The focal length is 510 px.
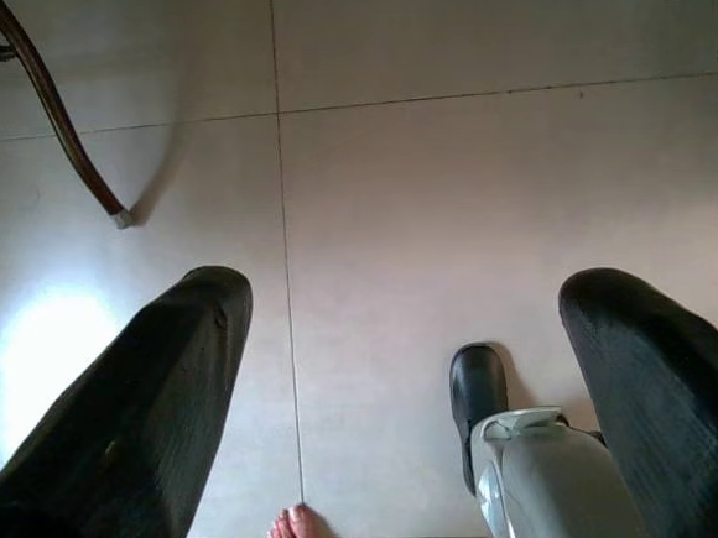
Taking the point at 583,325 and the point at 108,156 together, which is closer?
the point at 583,325

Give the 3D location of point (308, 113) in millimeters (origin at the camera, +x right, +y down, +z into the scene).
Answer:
(-62, -197, 632)

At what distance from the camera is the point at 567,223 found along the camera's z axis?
0.605m

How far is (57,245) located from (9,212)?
0.268 feet

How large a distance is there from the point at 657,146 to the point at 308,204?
1.425 feet

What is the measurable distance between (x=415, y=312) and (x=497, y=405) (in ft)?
0.479

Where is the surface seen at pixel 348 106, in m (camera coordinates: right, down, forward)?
(-0.012, -0.204, 0.626)

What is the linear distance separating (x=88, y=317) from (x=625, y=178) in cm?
70.9

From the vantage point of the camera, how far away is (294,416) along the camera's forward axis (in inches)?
25.75

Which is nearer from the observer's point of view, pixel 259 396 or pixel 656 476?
pixel 656 476

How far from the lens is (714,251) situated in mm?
588

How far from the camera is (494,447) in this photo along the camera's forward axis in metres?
0.362

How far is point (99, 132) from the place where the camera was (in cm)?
66.0

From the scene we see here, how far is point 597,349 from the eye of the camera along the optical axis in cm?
8.7

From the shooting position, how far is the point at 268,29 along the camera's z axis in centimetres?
63.5

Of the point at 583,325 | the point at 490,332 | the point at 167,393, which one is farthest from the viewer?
the point at 490,332

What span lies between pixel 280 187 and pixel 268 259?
9.3 centimetres

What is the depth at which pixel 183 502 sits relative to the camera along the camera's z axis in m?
0.075

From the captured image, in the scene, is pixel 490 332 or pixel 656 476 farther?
pixel 490 332

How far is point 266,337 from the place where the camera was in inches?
25.68

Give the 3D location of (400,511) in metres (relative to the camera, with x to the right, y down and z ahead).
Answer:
(0.054, 0.309, 0.644)

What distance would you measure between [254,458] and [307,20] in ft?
1.859

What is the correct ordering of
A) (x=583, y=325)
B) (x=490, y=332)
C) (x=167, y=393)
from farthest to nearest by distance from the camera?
1. (x=490, y=332)
2. (x=583, y=325)
3. (x=167, y=393)
